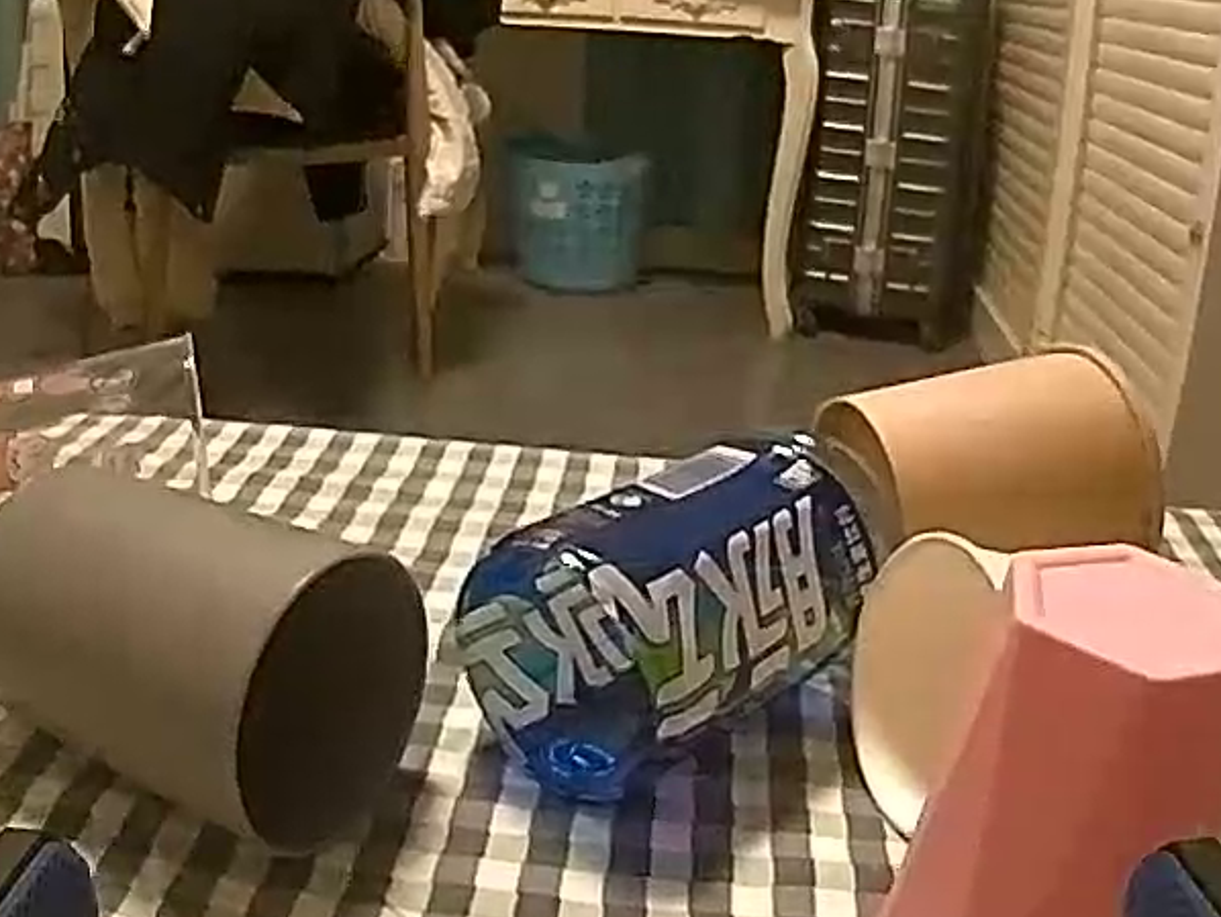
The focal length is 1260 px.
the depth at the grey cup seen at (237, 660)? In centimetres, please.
23.8 centimetres

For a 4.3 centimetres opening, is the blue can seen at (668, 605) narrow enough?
No

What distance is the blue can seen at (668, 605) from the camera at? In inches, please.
10.7 inches

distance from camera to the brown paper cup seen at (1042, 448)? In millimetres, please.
350 millimetres

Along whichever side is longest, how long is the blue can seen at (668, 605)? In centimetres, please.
10.7 centimetres

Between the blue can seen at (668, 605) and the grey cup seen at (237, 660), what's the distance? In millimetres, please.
92 millimetres

